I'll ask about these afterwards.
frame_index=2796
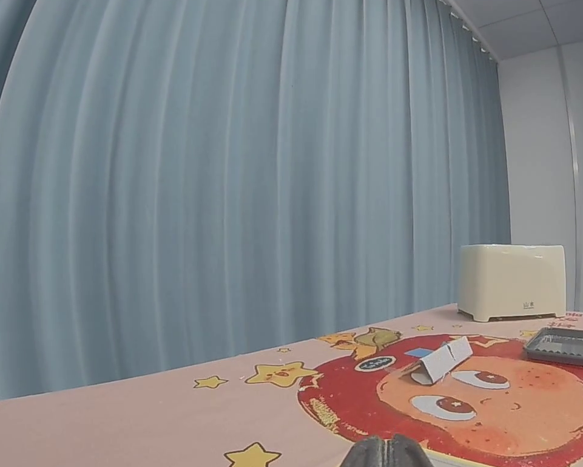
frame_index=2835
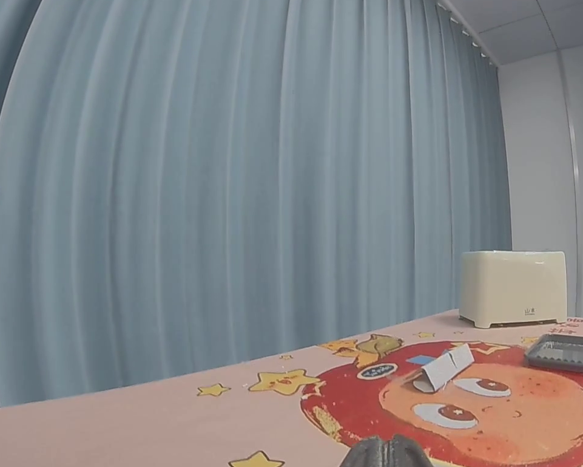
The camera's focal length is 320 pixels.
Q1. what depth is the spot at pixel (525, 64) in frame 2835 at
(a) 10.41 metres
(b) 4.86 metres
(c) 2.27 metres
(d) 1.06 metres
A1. (c) 2.27 metres

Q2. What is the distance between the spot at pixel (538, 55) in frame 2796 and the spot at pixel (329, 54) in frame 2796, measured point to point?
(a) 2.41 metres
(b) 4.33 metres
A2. (a) 2.41 metres

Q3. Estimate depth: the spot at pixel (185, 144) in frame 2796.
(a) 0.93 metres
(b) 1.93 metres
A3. (a) 0.93 metres

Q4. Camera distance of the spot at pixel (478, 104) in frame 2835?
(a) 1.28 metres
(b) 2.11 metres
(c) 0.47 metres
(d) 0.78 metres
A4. (b) 2.11 metres

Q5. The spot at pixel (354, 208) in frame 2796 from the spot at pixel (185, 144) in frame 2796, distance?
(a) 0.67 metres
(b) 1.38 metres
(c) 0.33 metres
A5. (a) 0.67 metres

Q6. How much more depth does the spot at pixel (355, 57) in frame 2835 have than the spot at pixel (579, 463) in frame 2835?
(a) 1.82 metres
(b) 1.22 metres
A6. (b) 1.22 metres

